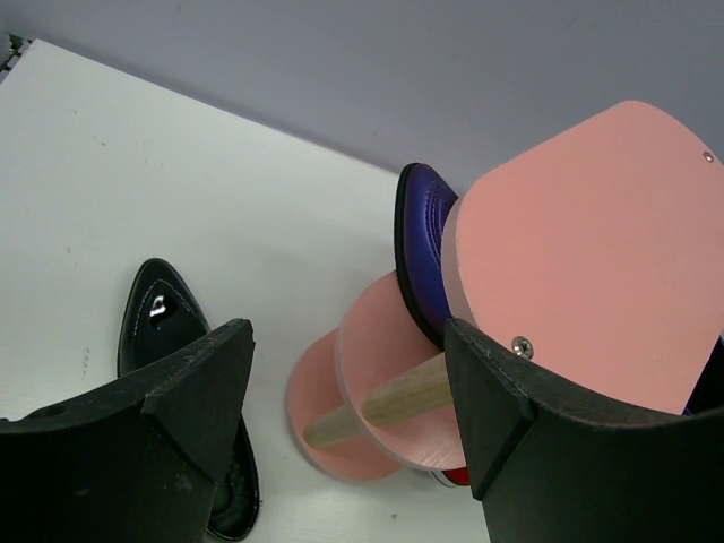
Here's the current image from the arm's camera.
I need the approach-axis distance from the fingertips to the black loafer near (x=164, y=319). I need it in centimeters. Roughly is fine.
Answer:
17
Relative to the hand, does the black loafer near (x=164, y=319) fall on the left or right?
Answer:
left
